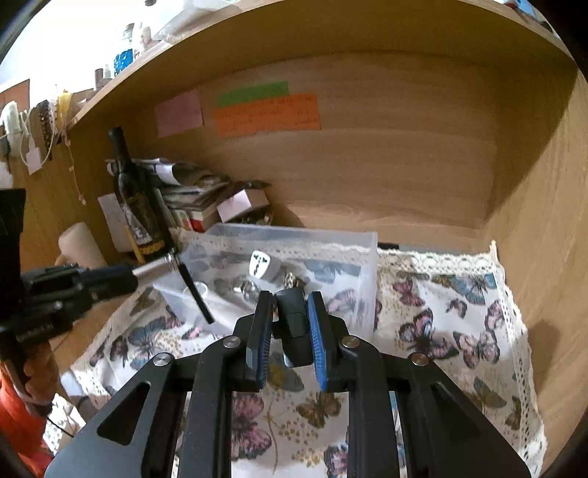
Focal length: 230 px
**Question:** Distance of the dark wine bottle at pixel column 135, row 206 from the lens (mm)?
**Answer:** That's 325 millimetres.

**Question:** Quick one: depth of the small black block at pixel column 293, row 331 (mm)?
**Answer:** 110 millimetres from the camera.

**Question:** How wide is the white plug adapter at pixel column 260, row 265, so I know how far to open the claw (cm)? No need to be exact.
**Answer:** It's about 5 centimetres across.

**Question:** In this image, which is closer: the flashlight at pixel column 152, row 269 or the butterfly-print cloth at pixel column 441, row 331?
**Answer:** It looks like the flashlight is nearer.

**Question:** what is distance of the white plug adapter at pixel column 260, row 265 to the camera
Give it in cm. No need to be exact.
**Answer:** It's about 32 centimetres away.

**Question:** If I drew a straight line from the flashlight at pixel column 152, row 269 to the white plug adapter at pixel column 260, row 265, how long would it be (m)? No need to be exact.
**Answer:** Roughly 0.18 metres in a straight line.

